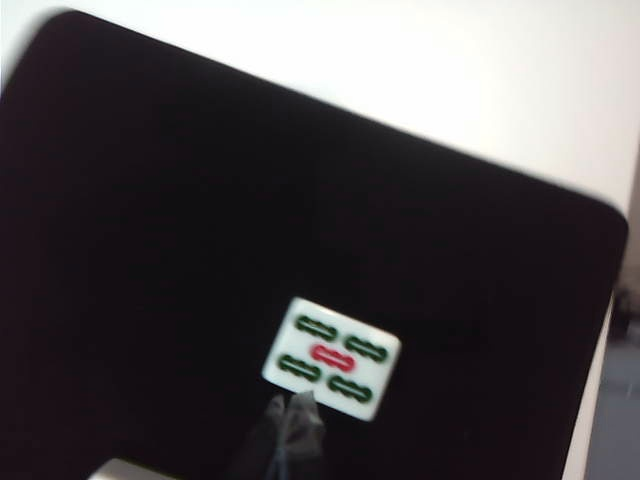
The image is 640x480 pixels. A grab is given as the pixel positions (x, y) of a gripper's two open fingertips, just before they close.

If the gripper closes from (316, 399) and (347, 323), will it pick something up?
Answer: No

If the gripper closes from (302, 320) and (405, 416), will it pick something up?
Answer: No

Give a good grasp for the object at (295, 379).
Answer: [[252, 328], [406, 393]]

